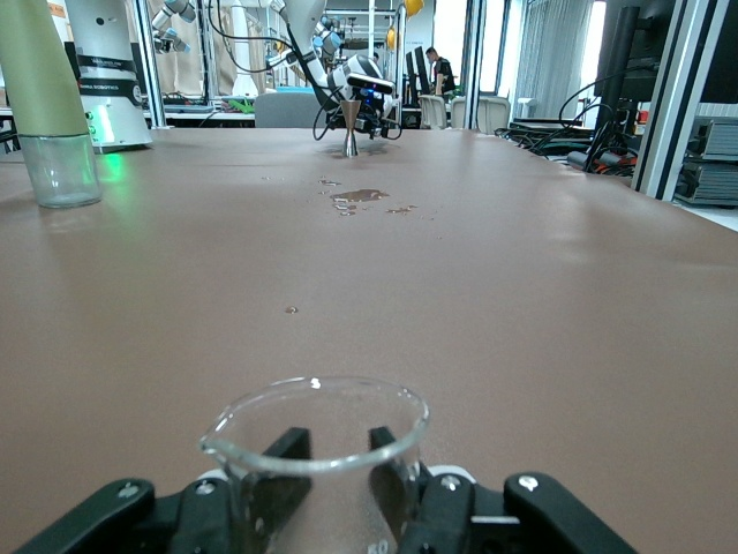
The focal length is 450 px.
> How far is the point at 572,285 from me, looking through this camera in cm? Roughly is fine. Leave out the unit.
35
> The point at 654,248 or the point at 40,353: which one is farther away from the camera?
point at 654,248
> How far off is the point at 456,536 from whoever took this picture in cm? Roughly is fine. Leave out the unit.
9
> Could you check which is nearer to the camera, the point at 716,135 or the point at 413,242?
point at 413,242
